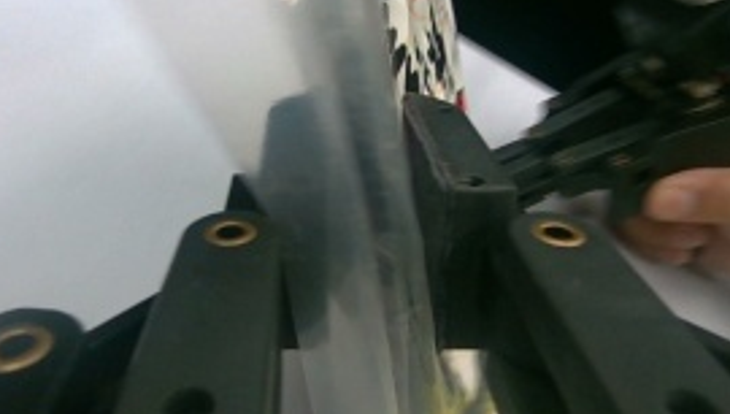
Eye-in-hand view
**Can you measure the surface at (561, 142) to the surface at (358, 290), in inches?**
8 in

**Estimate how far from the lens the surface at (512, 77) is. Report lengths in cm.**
44 cm

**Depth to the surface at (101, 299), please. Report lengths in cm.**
17 cm

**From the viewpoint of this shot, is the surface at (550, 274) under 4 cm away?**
No

